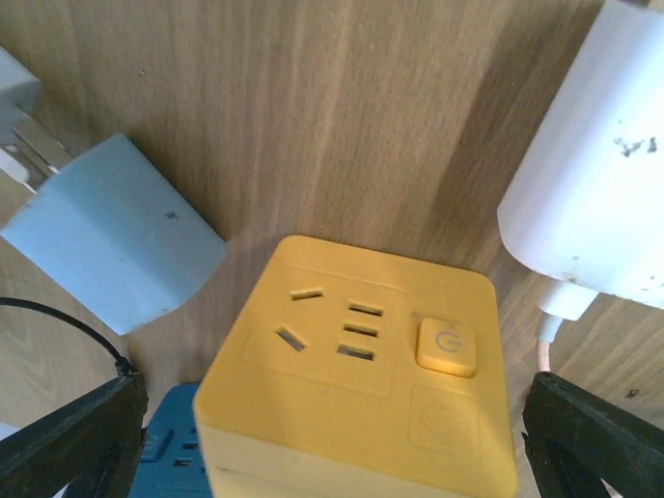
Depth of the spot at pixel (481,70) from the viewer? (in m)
Approx. 0.081 m.
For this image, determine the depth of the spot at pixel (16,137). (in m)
Approx. 0.099 m.
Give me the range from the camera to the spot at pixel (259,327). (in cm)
Approx. 8.9 cm.
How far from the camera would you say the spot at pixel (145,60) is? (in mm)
Approx. 96 mm.
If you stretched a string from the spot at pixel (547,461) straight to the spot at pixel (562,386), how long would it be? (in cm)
Approx. 1.9 cm.
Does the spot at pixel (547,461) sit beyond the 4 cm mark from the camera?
Yes.
